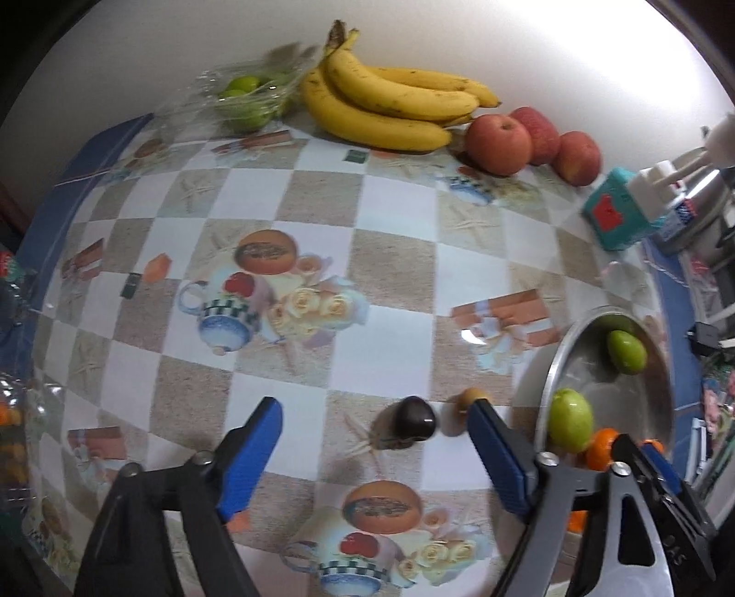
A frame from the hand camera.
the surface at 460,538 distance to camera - 15 centimetres
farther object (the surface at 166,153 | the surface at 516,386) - The surface at 166,153
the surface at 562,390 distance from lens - 17 centimetres
